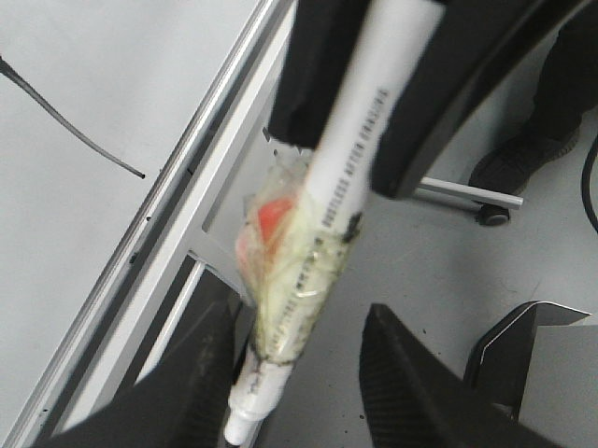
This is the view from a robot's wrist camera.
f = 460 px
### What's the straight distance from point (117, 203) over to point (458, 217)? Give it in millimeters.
949 mm

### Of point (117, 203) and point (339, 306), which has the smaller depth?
point (117, 203)

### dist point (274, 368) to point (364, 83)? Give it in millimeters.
71 mm

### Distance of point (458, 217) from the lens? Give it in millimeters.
1111 mm

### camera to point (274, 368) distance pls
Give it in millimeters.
113 mm

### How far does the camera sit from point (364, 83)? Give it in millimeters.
82 mm

